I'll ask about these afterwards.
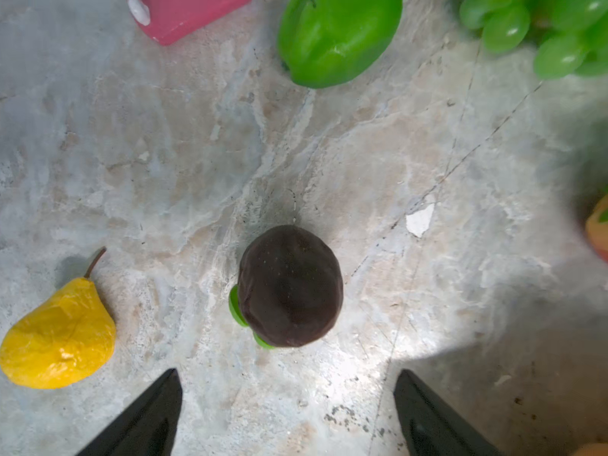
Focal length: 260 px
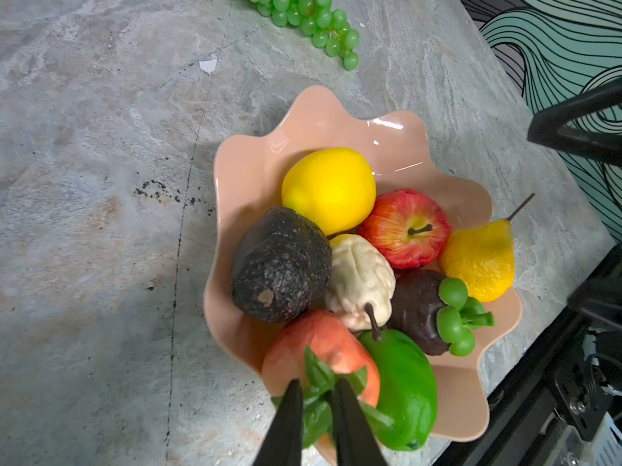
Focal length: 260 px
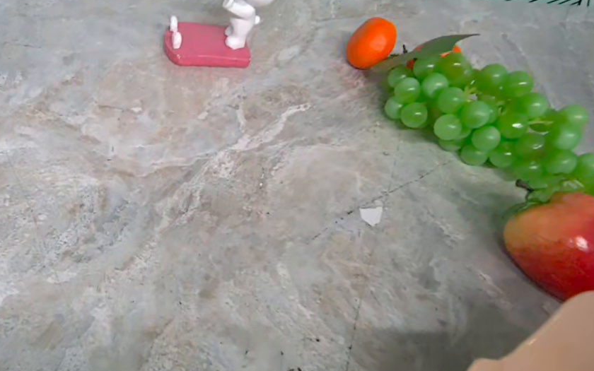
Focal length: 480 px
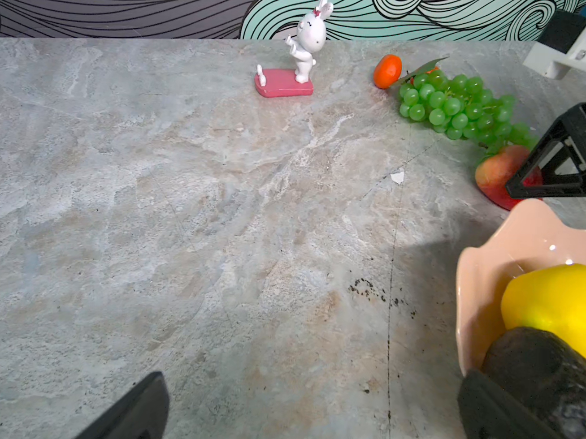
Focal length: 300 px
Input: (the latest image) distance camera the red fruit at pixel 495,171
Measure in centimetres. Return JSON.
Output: {"answer_cm": 29.5}
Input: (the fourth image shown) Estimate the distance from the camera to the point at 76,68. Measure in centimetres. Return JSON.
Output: {"answer_cm": 40.4}
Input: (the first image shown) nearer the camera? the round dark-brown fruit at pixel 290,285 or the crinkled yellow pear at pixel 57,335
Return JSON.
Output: {"answer": "round dark-brown fruit"}
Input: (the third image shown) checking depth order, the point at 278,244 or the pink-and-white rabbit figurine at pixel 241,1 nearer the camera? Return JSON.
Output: {"answer": "point at 278,244"}
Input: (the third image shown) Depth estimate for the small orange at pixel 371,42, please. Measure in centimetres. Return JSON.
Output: {"answer_cm": 46.7}
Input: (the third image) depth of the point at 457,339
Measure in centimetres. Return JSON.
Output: {"answer_cm": 32.9}
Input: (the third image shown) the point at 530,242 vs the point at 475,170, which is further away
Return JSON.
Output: {"answer": "point at 475,170"}
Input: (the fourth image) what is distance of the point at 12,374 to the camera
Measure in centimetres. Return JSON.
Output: {"answer_cm": 20.8}
